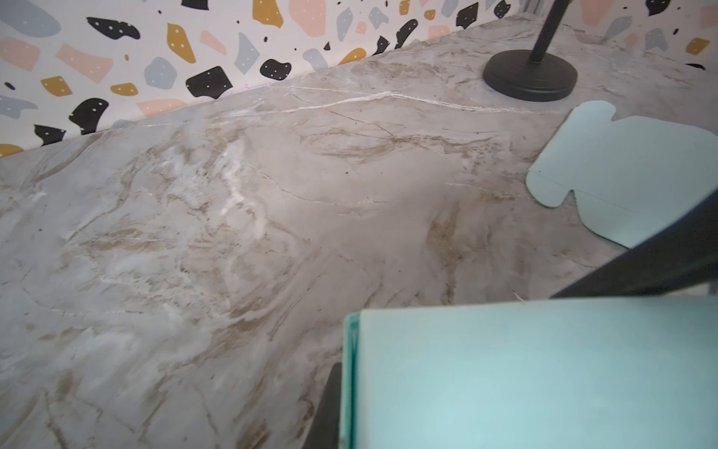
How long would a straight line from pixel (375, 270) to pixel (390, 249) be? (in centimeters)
2.1 cm
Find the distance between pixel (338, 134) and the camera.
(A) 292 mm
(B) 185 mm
(A) 292 mm
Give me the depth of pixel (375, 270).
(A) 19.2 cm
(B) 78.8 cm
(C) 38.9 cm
(A) 19.2 cm
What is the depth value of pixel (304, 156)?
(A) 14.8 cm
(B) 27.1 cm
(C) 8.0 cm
(B) 27.1 cm
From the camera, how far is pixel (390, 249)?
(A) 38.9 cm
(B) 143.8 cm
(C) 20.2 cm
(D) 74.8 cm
(C) 20.2 cm
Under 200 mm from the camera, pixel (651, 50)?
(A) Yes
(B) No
(B) No
